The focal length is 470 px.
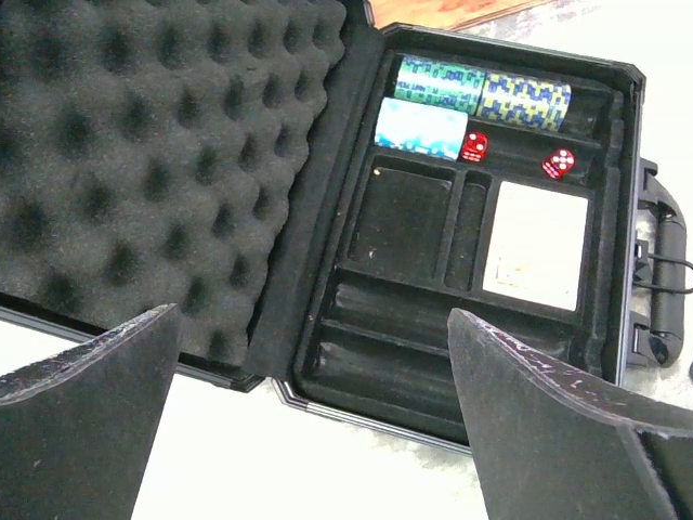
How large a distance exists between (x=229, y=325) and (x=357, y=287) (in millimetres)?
105

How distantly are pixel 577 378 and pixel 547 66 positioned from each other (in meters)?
0.37

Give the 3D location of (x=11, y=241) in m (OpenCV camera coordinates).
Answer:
(-0.149, -0.008, 0.202)

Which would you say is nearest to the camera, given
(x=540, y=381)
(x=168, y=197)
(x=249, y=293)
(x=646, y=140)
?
(x=540, y=381)

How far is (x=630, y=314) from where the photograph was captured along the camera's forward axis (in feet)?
1.02

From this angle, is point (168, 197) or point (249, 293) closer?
point (168, 197)

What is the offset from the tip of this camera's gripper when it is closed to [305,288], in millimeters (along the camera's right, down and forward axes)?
(-17, 1, 168)

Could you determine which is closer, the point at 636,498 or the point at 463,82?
the point at 636,498

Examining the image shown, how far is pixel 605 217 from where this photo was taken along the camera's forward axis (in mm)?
341

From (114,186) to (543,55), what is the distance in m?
0.34

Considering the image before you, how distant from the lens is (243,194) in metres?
0.30

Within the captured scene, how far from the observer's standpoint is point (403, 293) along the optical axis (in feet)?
1.14

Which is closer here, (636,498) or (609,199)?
(636,498)

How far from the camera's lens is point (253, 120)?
311 mm

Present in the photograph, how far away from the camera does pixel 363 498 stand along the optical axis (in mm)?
320

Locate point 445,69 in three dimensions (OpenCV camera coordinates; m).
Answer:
(0.080, -0.155, 0.382)

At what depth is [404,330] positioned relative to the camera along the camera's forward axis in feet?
1.11

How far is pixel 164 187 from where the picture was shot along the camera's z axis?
263 mm

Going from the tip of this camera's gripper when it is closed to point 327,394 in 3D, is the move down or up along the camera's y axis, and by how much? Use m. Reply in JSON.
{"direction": "down", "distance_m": 0.071}

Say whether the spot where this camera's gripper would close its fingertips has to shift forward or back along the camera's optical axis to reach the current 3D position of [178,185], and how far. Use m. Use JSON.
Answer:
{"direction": "forward", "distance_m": 0.120}

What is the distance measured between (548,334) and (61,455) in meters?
0.32

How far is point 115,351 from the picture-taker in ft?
0.34

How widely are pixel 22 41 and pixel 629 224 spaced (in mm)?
371

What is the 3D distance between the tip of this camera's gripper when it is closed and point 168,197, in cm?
15.7

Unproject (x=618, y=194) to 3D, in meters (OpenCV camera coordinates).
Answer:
(0.198, -0.048, 0.345)

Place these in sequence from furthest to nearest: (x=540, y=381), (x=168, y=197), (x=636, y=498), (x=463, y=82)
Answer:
(x=463, y=82)
(x=168, y=197)
(x=540, y=381)
(x=636, y=498)

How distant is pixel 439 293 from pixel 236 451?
18.5 cm
